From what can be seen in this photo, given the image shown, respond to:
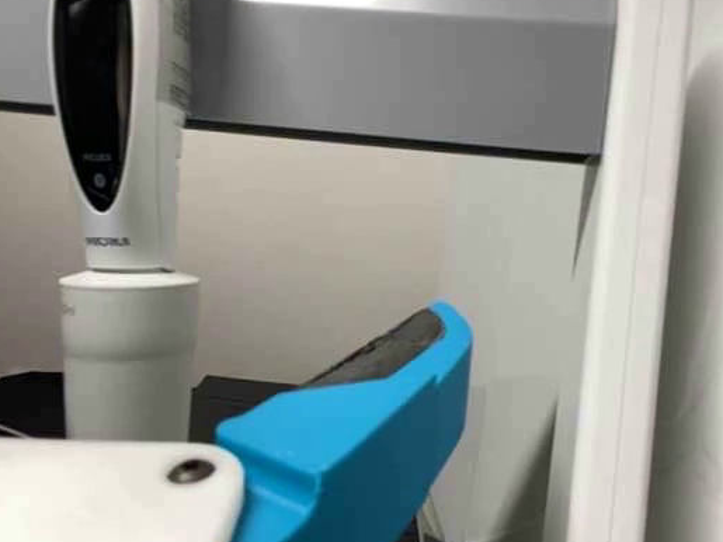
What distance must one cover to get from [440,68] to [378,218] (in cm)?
61.4

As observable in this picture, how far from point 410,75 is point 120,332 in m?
0.108

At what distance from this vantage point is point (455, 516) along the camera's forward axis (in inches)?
15.79

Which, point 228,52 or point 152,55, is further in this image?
point 228,52

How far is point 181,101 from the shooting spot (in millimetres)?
183

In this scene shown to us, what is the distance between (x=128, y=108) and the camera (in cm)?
16.6

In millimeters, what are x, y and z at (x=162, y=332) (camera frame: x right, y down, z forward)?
(-53, 16, 167)

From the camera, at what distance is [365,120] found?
183 millimetres

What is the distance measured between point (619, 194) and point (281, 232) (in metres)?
0.688

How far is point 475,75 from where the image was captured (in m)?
0.178

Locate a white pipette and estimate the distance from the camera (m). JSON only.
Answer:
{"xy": [120, 124], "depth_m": 0.166}

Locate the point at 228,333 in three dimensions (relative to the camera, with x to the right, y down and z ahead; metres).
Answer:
(-0.190, 0.089, 0.887)

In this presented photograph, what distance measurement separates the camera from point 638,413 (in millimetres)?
163

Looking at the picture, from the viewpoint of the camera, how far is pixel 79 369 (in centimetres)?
16.7

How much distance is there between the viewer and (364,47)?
18.3 cm

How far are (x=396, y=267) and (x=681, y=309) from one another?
0.606 metres

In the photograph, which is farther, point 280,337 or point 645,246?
point 280,337

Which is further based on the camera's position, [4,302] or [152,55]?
[4,302]
